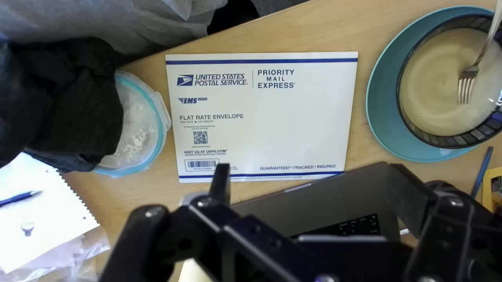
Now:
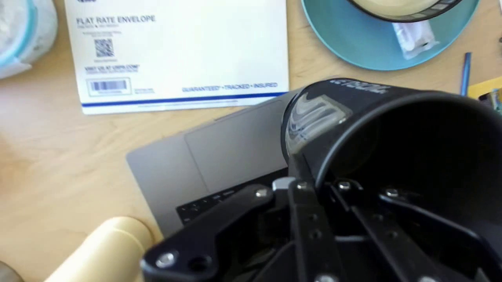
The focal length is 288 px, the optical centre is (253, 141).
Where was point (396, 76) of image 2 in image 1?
[430, 162]
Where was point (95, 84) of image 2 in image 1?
[191, 162]
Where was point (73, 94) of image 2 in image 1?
[172, 169]
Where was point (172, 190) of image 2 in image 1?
hidden
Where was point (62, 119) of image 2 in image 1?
[163, 186]
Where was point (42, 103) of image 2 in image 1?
[148, 174]
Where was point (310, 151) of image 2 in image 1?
moved
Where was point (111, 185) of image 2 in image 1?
hidden
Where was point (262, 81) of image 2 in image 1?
[324, 163]
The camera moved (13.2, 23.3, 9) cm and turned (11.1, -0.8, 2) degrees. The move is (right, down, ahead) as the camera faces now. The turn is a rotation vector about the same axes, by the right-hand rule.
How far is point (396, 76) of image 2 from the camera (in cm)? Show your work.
Match in image 1: (430, 162)
Lens distortion: small
Without the rotation = (430, 162) rotated by (-11.1, 0.8, -2) degrees = (443, 213)
Shift in y = 213 - 76 = 137 px
Pixels from centre = 213 - 141 = 72 px
Depth = (focal length * move down - pixels from centre * move ahead) / shift = (288 * 23.3 - 72 * 9) / 137 = (6710.4 - 648) / 137 = 6062.4 / 137 = 44.3 cm
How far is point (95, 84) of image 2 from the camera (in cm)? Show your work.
Match in image 1: (191, 162)
Lens distortion: small
Without the rotation = (191, 162) rotated by (-11.1, 0.8, -2) degrees = (195, 222)
Shift in y = 222 - 84 = 138 px
Pixels from centre = 222 - 141 = 81 px
Depth = (focal length * move down - pixels from centre * move ahead) / shift = (288 * 23.3 - 81 * 9) / 138 = (6710.4 - 729) / 138 = 5981.4 / 138 = 43.3 cm
